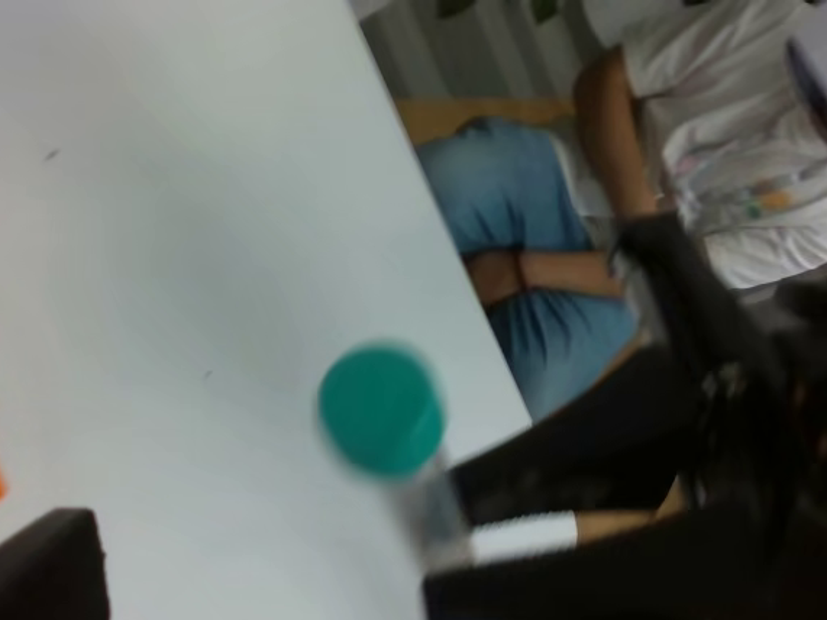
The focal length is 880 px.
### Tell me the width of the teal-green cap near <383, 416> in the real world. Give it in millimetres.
I'd put it at 18 mm.

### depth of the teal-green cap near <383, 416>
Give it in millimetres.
136 mm.

